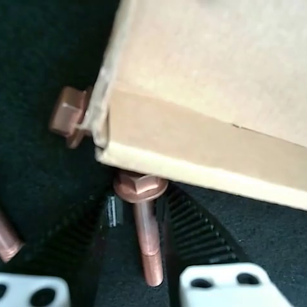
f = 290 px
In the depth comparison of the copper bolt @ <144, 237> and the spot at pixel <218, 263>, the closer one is the spot at pixel <218, 263>.
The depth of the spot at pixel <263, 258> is 15.8 centimeters.
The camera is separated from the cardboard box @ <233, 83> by 11.1 centimeters.
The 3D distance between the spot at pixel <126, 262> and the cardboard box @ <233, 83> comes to 9.9 centimeters.
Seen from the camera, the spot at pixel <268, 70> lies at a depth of 11.0 centimeters.
